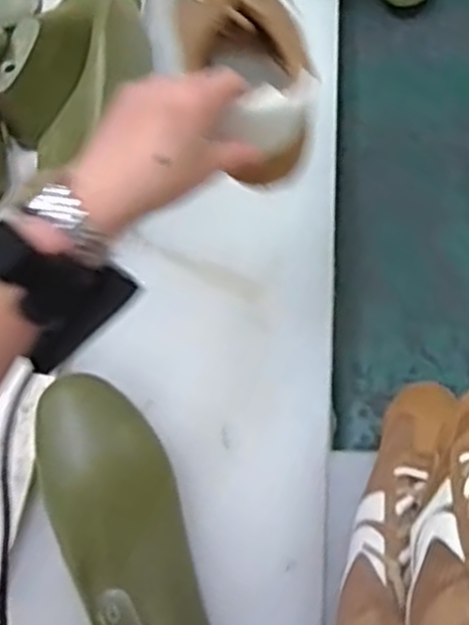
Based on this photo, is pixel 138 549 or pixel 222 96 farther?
pixel 138 549

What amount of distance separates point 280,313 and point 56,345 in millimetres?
268

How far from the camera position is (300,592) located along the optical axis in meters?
0.55

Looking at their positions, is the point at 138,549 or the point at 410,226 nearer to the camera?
the point at 138,549

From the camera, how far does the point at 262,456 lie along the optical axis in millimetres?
604

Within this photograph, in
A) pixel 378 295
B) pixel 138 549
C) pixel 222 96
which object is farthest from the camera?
pixel 378 295

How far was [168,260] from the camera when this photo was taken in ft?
2.24

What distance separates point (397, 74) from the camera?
0.79 meters

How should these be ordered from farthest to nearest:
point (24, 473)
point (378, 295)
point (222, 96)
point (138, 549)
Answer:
point (378, 295)
point (24, 473)
point (138, 549)
point (222, 96)

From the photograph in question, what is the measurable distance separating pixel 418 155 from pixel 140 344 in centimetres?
35.1

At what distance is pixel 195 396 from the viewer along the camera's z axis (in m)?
0.64

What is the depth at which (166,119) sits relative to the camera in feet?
1.29

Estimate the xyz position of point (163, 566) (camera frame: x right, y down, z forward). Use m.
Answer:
(-0.044, 0.167, 0.539)

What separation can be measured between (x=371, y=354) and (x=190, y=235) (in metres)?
0.20

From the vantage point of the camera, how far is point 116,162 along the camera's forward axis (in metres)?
0.39

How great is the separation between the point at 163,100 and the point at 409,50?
1.682 feet

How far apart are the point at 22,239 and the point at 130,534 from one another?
0.841 feet

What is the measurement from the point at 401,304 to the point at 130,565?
323 mm

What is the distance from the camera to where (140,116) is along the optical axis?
0.39 m

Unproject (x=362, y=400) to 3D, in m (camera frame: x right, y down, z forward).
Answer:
(0.115, 0.075, 0.650)

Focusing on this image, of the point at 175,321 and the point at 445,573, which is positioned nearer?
the point at 445,573

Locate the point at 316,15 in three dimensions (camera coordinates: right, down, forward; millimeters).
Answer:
(96, -356, 815)

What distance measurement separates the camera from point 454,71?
2.549ft
